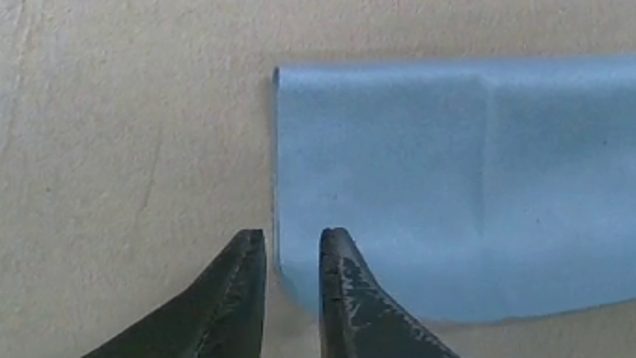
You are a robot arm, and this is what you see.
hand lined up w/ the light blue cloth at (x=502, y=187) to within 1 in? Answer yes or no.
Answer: no
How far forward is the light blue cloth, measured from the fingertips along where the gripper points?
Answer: 1.3 in
